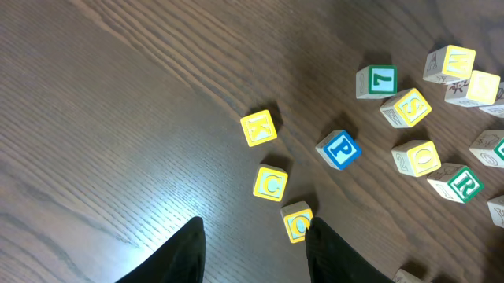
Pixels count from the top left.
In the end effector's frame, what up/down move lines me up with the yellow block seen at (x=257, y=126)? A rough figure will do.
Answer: 3cm down
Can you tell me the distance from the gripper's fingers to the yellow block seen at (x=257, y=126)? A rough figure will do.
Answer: 17cm
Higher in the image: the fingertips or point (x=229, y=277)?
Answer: the fingertips
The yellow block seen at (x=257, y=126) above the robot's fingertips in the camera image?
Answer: yes
